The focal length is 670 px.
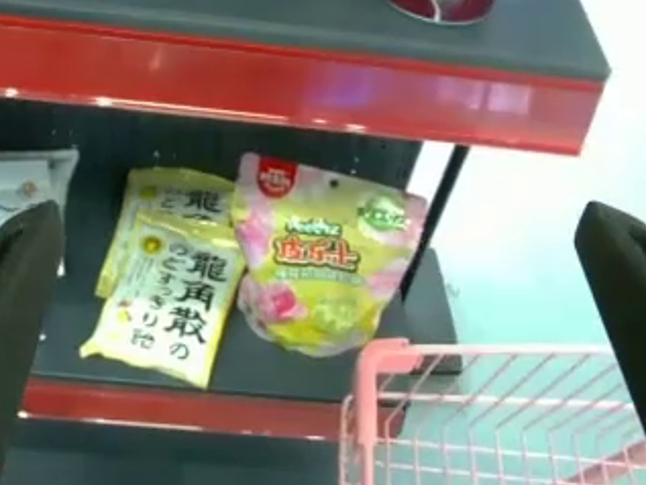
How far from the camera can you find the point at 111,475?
98.0 centimetres

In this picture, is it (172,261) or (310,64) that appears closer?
(310,64)

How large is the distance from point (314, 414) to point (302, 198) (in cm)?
22.6

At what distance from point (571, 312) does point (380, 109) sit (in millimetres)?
1298

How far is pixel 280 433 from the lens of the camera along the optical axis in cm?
68.7

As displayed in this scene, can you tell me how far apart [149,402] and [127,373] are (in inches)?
1.44

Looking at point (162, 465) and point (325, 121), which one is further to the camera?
point (162, 465)

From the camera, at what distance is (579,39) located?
385mm

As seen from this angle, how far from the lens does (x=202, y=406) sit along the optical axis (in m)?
0.667

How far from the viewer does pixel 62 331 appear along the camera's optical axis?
676mm

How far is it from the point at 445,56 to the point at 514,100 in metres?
0.047

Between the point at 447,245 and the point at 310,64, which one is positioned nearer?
the point at 310,64

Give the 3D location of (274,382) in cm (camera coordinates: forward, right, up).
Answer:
(68.4, -5.1, -14.4)

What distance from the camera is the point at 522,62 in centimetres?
36.2

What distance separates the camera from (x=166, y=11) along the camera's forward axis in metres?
0.340

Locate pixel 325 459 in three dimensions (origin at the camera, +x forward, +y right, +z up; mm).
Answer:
(1041, 1, -338)

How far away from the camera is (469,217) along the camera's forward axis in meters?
1.674
